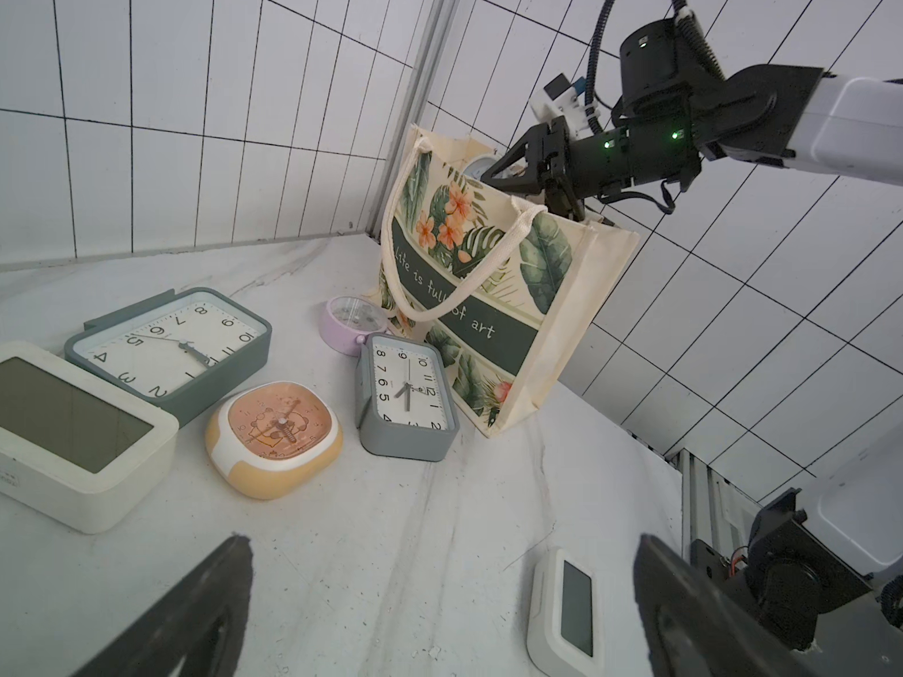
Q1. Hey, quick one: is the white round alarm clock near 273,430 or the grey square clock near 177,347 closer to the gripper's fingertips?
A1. white round alarm clock

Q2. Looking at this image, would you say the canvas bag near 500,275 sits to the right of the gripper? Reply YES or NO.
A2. YES

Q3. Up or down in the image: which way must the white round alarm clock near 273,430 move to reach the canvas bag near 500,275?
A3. up

